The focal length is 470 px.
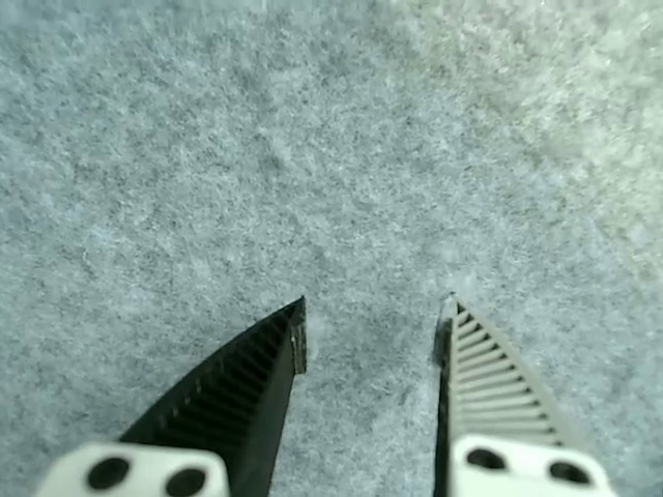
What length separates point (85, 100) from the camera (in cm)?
12.5

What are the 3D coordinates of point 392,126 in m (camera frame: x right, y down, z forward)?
(0.017, -0.034, 0.129)

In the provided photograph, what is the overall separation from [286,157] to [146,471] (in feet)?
0.28

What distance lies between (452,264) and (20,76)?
13.1 centimetres

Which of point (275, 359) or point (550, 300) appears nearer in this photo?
point (275, 359)

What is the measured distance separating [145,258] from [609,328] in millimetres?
151

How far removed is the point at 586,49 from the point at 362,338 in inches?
4.12

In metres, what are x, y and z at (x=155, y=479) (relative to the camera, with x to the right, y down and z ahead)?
(-0.026, 0.034, 0.069)

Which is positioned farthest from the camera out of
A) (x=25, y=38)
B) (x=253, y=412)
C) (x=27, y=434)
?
(x=27, y=434)

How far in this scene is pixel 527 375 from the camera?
0.09 m

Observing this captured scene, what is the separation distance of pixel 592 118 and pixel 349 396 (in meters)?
0.11

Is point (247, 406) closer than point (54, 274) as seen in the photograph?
Yes

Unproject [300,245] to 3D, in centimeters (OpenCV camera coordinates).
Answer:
(-0.9, -0.1, 14.2)

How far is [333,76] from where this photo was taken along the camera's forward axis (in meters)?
0.12

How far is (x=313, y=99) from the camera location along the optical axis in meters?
0.13

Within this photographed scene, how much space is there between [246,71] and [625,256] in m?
0.13

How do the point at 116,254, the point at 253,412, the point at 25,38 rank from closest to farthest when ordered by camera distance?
the point at 253,412 < the point at 25,38 < the point at 116,254

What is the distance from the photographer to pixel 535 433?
3.09 inches

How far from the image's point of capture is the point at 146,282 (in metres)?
0.14

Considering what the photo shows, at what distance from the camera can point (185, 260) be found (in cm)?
14.3

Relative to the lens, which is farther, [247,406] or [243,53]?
[243,53]

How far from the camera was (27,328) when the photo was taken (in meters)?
0.15

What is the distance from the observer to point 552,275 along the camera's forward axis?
5.79 inches
